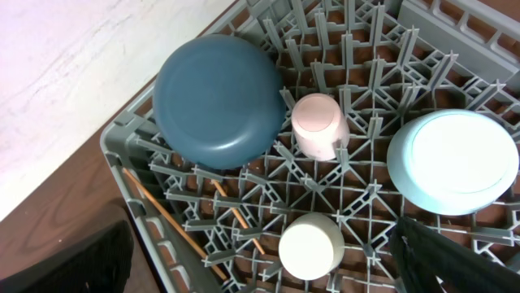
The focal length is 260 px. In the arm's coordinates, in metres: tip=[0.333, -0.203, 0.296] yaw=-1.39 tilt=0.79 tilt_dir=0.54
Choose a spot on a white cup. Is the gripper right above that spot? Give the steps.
White cup: at (311, 249)
Where the gripper would land: (321, 232)
Error right in the image: about -0.011 m
Error up in the image: about -0.017 m
Image right, in the arm's axes = (cos(yaw), sin(yaw)) = (cos(-1.39), sin(-1.39)) = (0.180, -0.984)
Image up, in the arm's axes = (-sin(yaw), cos(yaw)) = (0.984, 0.180)
Move = error right * image right + error up * image up = -0.011 * (0.180, -0.984) + (-0.017) * (0.984, 0.180) = (-0.019, 0.008) m
New position = tip + move = (0.333, -0.203) + (-0.019, 0.008) = (0.314, -0.195) m
Length of the move = sqrt((-0.019)^2 + 0.008^2) = 0.021 m
Lined up (within 0.02 m)? 0.021 >= 0.02, so no
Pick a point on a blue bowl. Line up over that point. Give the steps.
Blue bowl: at (219, 105)
Where the gripper would land: (321, 232)
Error right in the image: about -0.122 m
Error up in the image: about 0.159 m
Image right, in the arm's axes = (cos(yaw), sin(yaw)) = (cos(-1.39), sin(-1.39)) = (0.180, -0.984)
Image up, in the arm's axes = (-sin(yaw), cos(yaw)) = (0.984, 0.180)
Move = error right * image right + error up * image up = -0.122 * (0.180, -0.984) + 0.159 * (0.984, 0.180) = (0.134, 0.149) m
New position = tip + move = (0.333, -0.203) + (0.134, 0.149) = (0.467, -0.054) m
Length of the move = sqrt(0.134^2 + 0.149^2) = 0.200 m
Lined up before moving (within 0.02 m)? 0.200 >= 0.02, so no
